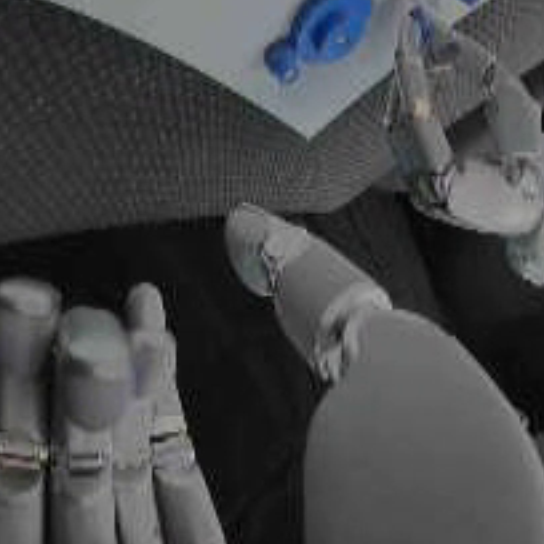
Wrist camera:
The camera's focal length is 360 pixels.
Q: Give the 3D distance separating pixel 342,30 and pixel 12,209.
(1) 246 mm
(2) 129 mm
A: 1
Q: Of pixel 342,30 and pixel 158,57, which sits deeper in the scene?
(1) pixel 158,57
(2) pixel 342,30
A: 2
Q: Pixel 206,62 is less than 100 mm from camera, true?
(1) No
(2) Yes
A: 1
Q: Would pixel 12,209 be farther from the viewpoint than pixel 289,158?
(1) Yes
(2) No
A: 2
